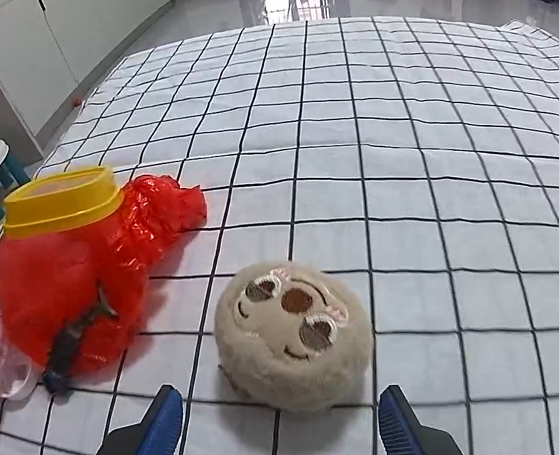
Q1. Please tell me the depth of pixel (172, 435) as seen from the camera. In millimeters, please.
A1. 97 mm

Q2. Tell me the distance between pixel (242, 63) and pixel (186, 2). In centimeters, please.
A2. 273.0 cm

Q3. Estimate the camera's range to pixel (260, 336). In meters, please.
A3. 0.156 m

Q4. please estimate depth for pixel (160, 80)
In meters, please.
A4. 0.453 m

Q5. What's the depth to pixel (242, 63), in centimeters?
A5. 44.0 cm

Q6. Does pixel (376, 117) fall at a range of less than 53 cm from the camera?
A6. yes

